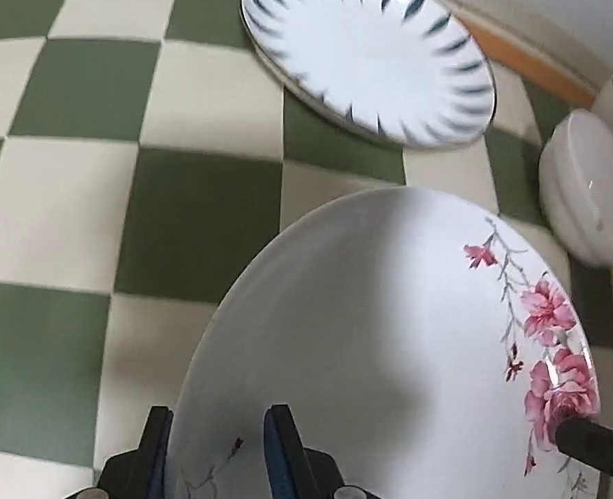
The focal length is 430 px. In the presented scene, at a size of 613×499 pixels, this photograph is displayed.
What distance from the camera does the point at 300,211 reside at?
21.6cm

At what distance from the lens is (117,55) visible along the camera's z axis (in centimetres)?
21.5

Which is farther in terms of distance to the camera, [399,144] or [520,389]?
[399,144]

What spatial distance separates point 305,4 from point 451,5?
0.557 feet

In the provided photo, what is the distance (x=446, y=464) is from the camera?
157 mm

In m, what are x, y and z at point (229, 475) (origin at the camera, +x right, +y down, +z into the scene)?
(-0.021, 0.066, 0.111)

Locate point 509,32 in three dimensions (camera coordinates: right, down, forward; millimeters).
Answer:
(223, -229, 368)

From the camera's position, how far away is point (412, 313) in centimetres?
16.1

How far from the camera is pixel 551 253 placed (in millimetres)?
275

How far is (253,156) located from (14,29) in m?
0.184

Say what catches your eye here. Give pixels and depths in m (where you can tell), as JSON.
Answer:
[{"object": "blue-striped plate", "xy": [365, 51], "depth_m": 0.274}, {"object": "white bowl", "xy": [593, 196]}]

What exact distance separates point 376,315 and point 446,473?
0.254 feet

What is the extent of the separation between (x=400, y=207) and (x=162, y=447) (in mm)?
111

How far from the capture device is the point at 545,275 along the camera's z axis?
0.176 meters

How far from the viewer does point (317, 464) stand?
3.42 inches

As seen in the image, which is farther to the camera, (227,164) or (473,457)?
(227,164)

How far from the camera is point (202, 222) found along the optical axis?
197 mm

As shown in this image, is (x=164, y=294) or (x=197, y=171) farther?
(x=197, y=171)
